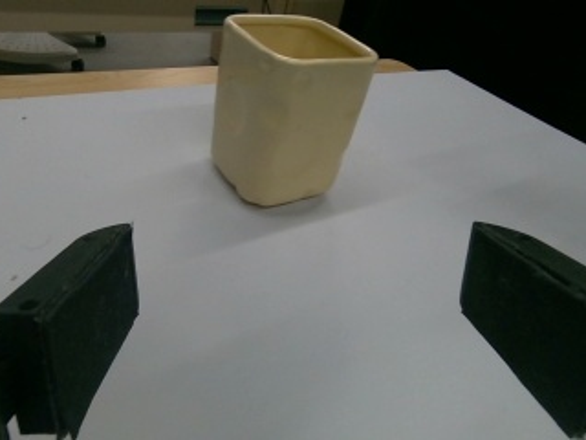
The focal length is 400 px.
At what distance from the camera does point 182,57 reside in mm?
1943

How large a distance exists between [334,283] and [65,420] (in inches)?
7.71

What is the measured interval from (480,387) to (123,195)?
9.59 inches

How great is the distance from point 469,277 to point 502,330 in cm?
1.4

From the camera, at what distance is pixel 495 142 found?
46.8cm

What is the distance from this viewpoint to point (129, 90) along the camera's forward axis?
37.8 centimetres

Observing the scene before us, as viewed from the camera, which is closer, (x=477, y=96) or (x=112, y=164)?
(x=112, y=164)

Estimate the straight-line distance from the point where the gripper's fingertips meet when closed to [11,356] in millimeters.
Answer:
72

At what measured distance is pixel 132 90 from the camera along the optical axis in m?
0.38

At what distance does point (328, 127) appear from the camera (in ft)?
0.84

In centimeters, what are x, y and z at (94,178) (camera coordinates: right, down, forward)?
(-14.1, -2.9, 27.1)

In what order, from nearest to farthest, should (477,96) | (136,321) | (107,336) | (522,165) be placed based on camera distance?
(107,336) → (136,321) → (522,165) → (477,96)

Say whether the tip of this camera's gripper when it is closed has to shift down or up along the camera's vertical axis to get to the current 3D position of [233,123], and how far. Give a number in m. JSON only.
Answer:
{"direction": "up", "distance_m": 0.072}

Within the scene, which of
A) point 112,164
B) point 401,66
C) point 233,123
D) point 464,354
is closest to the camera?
point 464,354

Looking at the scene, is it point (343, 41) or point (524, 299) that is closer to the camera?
point (524, 299)

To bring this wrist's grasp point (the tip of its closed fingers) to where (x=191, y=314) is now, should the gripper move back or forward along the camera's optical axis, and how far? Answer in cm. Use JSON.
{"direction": "forward", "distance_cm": 9.3}

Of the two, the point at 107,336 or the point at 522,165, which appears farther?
the point at 522,165

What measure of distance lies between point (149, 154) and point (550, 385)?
292 mm

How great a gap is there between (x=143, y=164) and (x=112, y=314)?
9.27 inches

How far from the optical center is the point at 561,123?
1.16m

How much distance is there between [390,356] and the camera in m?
0.22

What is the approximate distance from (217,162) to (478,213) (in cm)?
22.1

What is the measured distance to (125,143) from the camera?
1.019 feet

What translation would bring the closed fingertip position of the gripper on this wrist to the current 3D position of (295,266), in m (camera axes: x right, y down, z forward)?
(0.001, 0.022, 0.138)

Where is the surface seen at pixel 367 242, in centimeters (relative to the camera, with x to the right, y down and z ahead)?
(5.1, 1.6, 28.5)

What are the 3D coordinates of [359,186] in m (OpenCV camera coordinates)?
(0.054, -0.028, 0.338)

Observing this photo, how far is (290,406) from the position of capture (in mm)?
183
